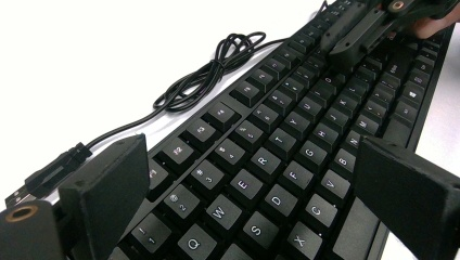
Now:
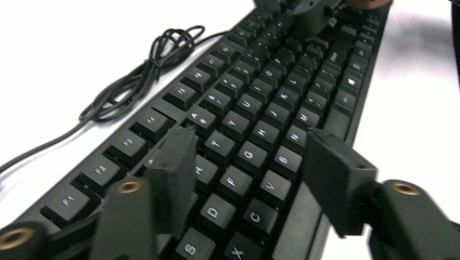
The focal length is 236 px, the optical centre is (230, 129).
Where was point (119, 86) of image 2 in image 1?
[189, 81]
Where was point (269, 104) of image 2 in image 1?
[329, 109]
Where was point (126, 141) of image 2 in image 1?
[199, 128]
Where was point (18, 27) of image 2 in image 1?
[105, 27]
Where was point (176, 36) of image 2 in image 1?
[238, 41]
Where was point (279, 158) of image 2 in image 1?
[339, 160]
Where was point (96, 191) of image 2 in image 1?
[172, 168]
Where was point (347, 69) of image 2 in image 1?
[408, 82]
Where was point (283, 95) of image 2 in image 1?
[342, 102]
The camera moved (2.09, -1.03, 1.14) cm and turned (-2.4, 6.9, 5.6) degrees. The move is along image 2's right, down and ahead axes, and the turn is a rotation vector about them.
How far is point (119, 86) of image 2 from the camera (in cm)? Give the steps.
Same point in image 1: (189, 81)
Lens distortion: small
Corrected for the turn = (189, 81) rotated by (2.4, -6.9, -5.6) degrees = (153, 75)
Shift in x = 153 − 119 = 34 px
Pixels from centre = 153 − 230 = -77 px
Depth = (focal length × move right − pixels from centre × move ahead) ÷ shift = (236 × 2.09 − (-77) × 1.14) ÷ 34 = (493.24 − (-87.78)) ÷ 34 = 581.02 ÷ 34 = 17.1 cm
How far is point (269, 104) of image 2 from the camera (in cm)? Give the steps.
Same point in image 1: (329, 109)
Lens distortion: small
Corrected for the turn = (329, 109) rotated by (2.4, -6.9, -5.6) degrees = (295, 92)
Shift in x = 295 − 269 = 26 px
Pixels from centre = 295 − 230 = 65 px
Depth = (focal length × move right − pixels from centre × move ahead) ÷ shift = (236 × 2.09 − 65 × 1.14) ÷ 26 = (493.24 − 74.1) ÷ 26 = 419.14 ÷ 26 = 16.1 cm
